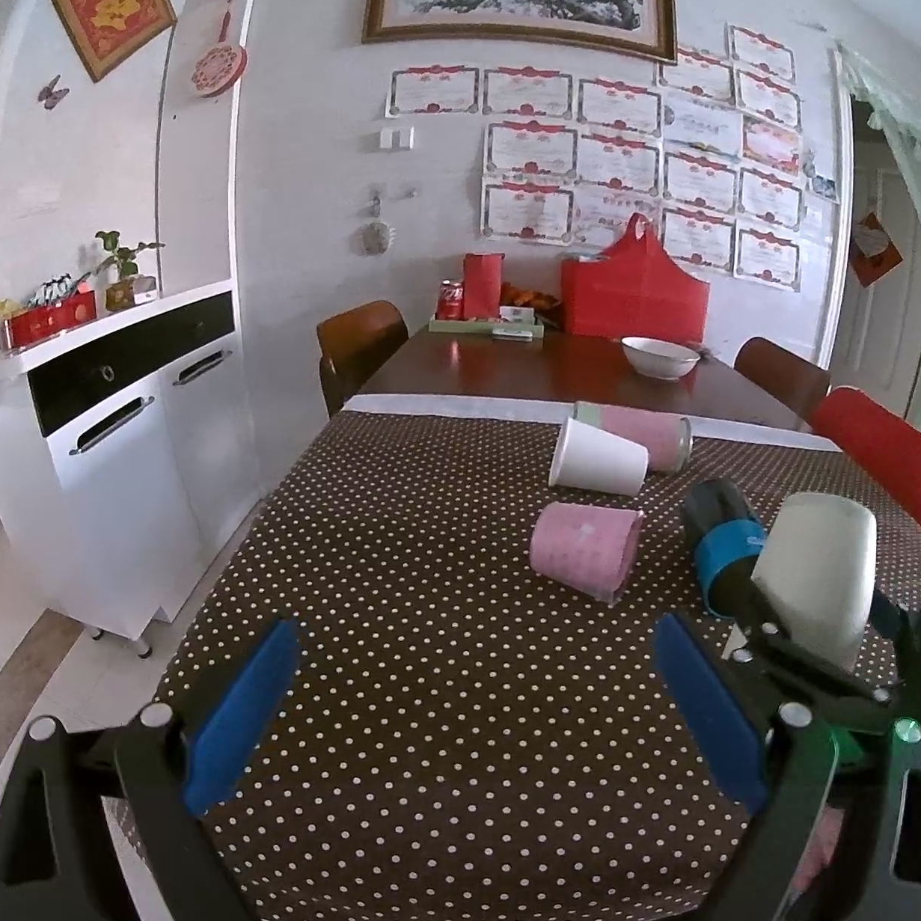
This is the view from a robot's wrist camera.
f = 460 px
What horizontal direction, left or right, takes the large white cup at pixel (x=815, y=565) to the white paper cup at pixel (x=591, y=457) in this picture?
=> Left
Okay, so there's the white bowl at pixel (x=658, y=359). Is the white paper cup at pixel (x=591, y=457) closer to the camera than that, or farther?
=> Closer
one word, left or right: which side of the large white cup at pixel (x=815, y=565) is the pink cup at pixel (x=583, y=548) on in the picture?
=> Left
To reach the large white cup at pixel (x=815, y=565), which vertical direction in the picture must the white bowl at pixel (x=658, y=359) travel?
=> Down
